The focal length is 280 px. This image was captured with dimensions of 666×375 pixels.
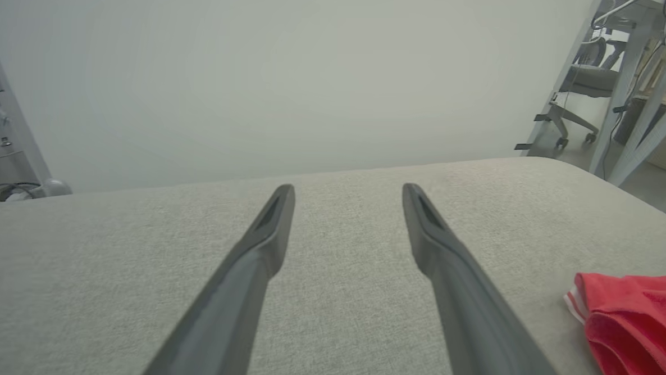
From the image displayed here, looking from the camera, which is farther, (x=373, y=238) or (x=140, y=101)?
(x=140, y=101)

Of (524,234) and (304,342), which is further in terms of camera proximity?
(524,234)

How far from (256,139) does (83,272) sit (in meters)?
0.397

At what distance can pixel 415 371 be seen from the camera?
0.628 ft

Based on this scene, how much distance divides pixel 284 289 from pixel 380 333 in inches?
3.31

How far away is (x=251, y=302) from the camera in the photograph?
0.224 ft

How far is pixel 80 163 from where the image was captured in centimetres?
53.0

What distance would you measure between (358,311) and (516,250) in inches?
7.83

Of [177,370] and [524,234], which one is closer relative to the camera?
[177,370]

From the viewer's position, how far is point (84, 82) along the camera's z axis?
0.453 metres

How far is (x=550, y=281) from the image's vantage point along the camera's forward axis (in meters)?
0.267

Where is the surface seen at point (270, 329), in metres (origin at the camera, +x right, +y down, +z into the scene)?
(-0.046, 0.105, 0.207)

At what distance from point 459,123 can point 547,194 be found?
1.065 ft

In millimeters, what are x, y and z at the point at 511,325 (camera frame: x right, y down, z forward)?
(38, 30, 58)

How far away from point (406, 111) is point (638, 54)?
0.944 metres

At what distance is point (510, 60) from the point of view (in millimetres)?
620

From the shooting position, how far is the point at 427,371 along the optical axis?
193 mm

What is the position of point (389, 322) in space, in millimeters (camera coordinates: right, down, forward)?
(45, 106, 219)

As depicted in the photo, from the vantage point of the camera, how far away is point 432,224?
8.5 centimetres

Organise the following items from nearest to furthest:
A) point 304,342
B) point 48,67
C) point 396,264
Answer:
point 304,342 → point 396,264 → point 48,67

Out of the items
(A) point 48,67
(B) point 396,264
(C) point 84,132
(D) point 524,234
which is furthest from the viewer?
(C) point 84,132

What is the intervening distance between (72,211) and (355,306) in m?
0.327

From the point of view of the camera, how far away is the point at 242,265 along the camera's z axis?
7.1 cm
